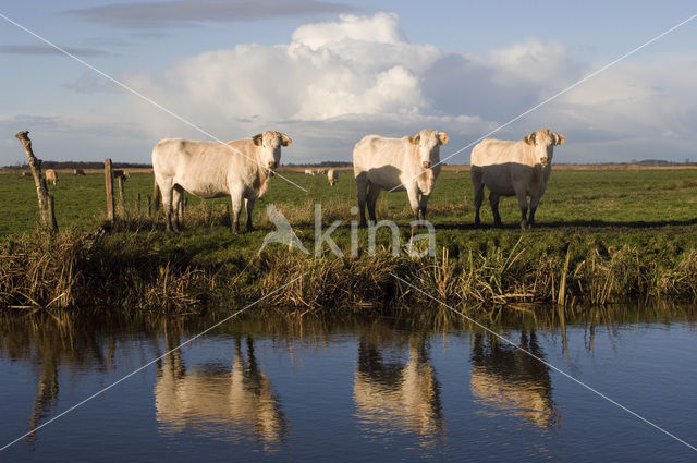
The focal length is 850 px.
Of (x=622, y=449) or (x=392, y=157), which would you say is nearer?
(x=622, y=449)

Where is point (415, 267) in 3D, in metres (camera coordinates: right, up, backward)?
(1.38, -0.74, -17.39)

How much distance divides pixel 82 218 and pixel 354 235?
1723 centimetres

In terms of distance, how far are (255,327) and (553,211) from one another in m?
19.1

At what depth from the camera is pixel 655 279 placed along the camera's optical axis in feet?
58.2

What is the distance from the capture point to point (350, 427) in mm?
9414

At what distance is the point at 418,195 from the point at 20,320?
10.3 m

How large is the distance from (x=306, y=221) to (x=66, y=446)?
15.5 m

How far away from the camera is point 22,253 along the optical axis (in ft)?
55.6

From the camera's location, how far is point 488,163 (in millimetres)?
23234

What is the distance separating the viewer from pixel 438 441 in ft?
29.2

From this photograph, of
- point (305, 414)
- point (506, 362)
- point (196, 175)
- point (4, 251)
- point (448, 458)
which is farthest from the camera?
point (196, 175)

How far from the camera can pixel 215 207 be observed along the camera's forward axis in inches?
964

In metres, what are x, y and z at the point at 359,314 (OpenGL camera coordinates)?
(0.22, -1.61, -16.44)

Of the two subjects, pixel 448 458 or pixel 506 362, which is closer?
pixel 448 458

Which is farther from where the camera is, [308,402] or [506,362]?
[506,362]

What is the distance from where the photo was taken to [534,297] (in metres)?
17.3

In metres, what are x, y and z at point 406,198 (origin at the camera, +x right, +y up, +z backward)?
(3.06, 1.72, -44.47)

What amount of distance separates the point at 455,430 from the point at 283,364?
3822 mm

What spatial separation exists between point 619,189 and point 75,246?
43.3 metres

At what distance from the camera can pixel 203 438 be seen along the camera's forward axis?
9.01 metres

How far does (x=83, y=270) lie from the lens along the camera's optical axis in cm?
1714

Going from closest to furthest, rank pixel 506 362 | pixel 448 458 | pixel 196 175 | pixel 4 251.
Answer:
1. pixel 448 458
2. pixel 506 362
3. pixel 4 251
4. pixel 196 175
